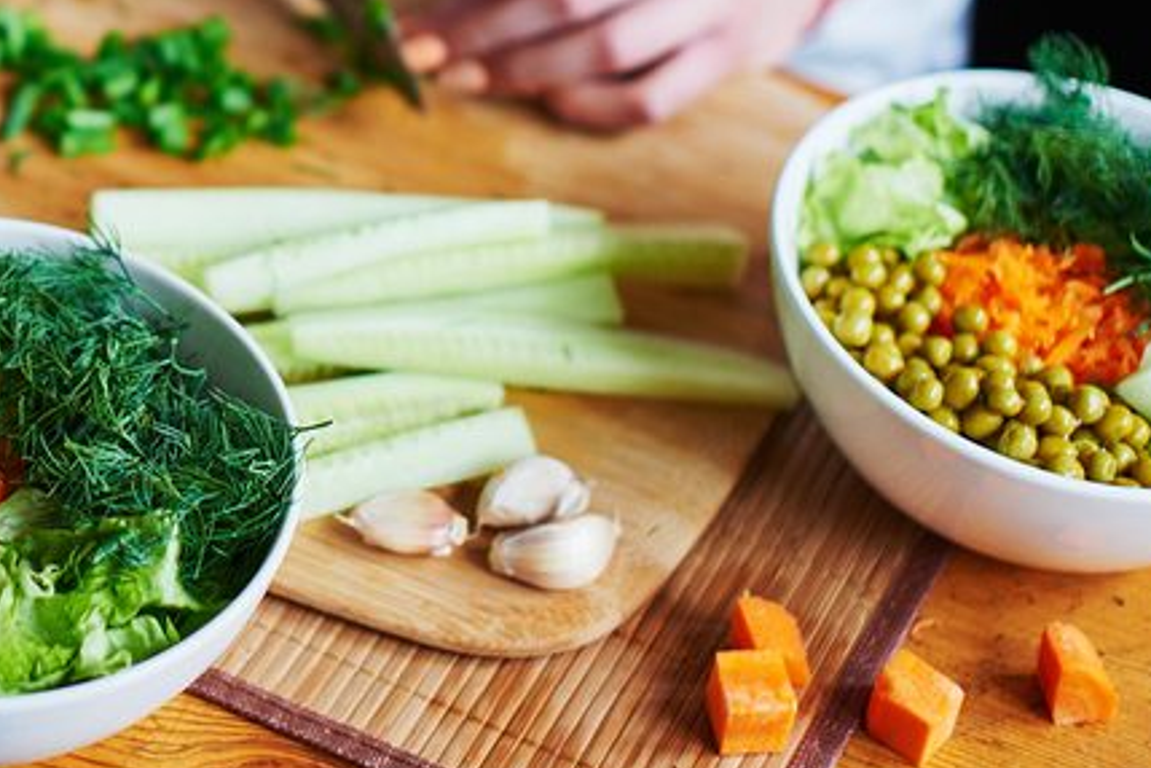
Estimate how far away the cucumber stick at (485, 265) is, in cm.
77.4
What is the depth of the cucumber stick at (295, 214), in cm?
78.5
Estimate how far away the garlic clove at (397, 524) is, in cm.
69.8
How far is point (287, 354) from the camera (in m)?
0.742
